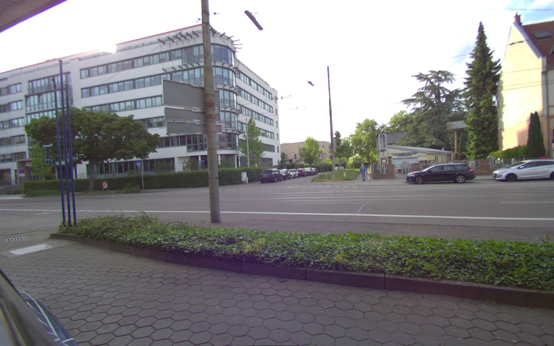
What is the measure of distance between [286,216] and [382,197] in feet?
20.4

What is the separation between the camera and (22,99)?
2079 inches

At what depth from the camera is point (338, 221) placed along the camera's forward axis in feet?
30.5

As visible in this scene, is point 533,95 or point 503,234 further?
point 533,95

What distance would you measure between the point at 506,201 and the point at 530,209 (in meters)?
1.75

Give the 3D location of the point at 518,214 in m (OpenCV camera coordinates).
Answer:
(7.46, 1.25, 8.72)

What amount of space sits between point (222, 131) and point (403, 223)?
21.1ft

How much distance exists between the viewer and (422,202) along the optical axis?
11.9 meters

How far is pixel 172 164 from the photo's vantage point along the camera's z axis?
141 ft

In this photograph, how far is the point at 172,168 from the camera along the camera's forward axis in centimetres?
4103

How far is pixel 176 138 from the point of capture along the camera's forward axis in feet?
140

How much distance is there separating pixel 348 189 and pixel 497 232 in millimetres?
15220

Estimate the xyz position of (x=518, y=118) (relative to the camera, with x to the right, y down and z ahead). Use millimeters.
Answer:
(26954, -5753, 31566)

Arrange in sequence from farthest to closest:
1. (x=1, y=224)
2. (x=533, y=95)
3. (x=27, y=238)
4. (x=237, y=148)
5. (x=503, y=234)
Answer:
(x=237, y=148)
(x=533, y=95)
(x=1, y=224)
(x=27, y=238)
(x=503, y=234)

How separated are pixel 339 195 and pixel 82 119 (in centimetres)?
2813

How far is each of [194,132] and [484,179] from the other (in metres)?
24.4

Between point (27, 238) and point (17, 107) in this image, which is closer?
point (27, 238)

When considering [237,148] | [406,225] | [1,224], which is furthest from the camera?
[237,148]

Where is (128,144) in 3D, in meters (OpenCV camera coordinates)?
(-15.23, -2.81, 30.41)

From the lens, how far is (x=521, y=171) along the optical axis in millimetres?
20953

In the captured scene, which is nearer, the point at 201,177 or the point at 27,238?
the point at 27,238

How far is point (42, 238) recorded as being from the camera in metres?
8.21

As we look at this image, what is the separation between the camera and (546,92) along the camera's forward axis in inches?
1032
